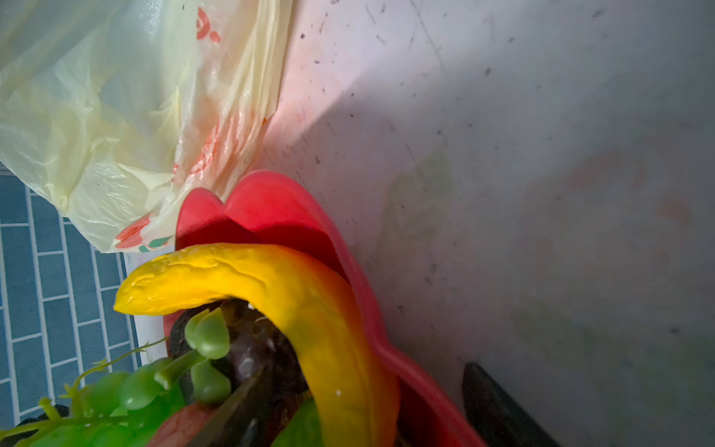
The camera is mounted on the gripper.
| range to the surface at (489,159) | 8.6 cm. |
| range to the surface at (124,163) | 23.3 cm. |
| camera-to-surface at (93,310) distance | 55.9 cm. |
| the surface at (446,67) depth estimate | 9.3 cm. |
